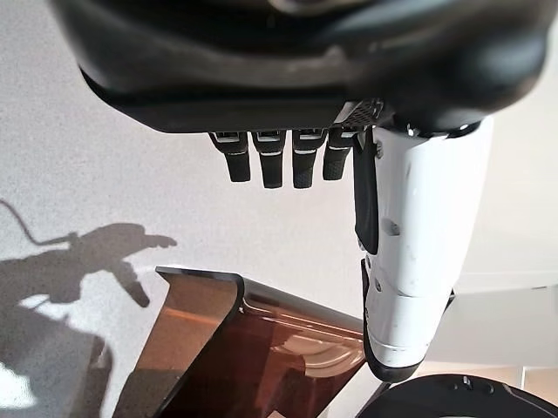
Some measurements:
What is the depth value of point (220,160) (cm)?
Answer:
Around 72.8 centimeters.
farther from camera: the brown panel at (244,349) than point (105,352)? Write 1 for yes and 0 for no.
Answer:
0
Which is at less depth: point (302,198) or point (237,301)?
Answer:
Point (237,301).
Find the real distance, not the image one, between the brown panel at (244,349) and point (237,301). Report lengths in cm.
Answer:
Around 8.5 centimeters.
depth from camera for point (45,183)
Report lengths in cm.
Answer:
Around 46.8 centimeters.
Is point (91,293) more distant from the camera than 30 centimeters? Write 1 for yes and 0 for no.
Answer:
1
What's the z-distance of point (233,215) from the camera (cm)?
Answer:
Around 71.3 centimeters.
